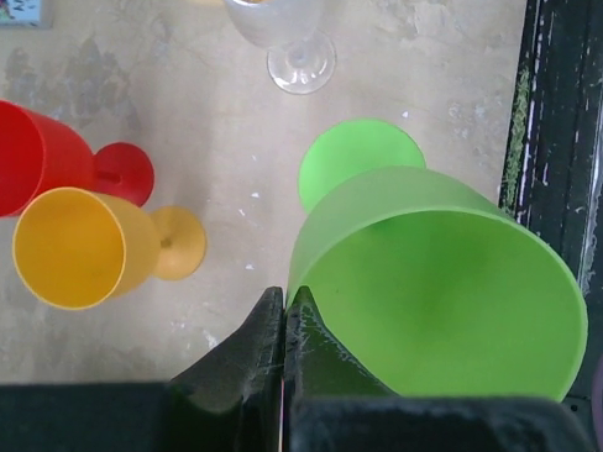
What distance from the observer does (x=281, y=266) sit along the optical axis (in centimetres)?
47.4

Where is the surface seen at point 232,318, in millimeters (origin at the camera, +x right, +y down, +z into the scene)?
(-68, 91, 480)

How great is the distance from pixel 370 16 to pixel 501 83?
5.57 inches

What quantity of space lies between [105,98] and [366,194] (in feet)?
1.446

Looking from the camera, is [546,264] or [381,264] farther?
[381,264]

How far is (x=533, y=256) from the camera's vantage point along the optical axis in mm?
139

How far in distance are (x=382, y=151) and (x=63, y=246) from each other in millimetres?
254

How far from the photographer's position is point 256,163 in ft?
1.571

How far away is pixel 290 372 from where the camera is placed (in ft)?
0.277

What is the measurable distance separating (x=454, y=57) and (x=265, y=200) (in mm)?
228

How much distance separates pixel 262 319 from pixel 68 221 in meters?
0.303

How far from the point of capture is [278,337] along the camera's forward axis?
105 millimetres

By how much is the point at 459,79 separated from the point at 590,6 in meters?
0.134

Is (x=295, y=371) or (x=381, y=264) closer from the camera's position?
(x=295, y=371)

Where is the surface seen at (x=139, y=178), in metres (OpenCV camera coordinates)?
(-0.165, -0.049, 0.492)

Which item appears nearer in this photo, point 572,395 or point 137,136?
point 572,395

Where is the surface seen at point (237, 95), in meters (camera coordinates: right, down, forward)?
(-0.064, -0.131, 0.483)

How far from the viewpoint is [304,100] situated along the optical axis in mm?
472

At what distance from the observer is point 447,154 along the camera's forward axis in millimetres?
450

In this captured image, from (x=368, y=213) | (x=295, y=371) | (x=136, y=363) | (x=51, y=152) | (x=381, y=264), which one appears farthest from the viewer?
(x=136, y=363)

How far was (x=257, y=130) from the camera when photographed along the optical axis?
47.9 cm

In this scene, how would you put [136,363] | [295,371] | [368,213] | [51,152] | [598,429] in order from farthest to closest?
[136,363] > [598,429] > [51,152] > [368,213] > [295,371]

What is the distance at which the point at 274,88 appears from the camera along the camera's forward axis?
18.78 inches
